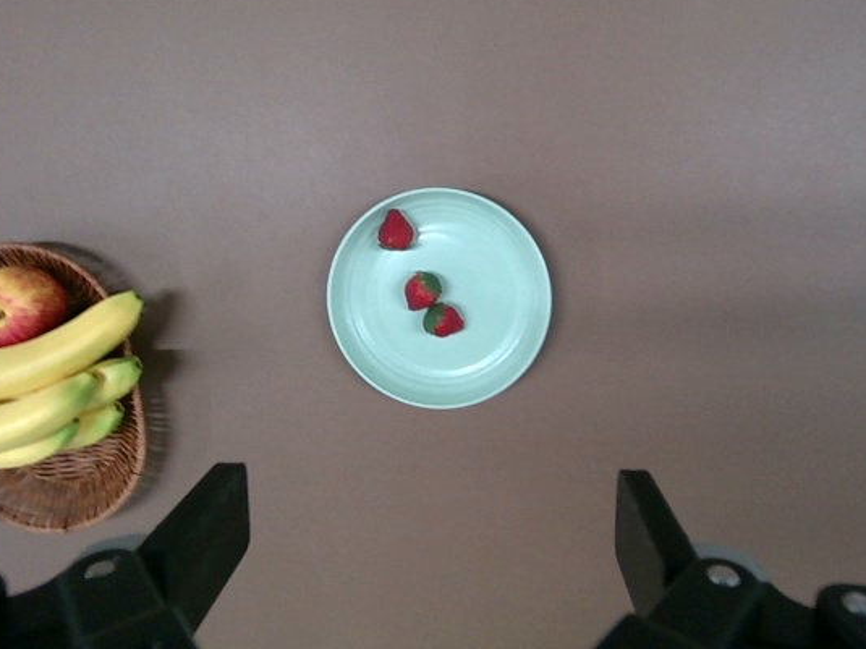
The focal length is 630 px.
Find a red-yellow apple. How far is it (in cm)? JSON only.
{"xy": [12, 306], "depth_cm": 52.9}
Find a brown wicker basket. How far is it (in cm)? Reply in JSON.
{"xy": [63, 479], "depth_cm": 61.7}
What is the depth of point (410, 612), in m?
0.626
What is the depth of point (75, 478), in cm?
61.7
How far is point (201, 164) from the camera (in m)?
0.576
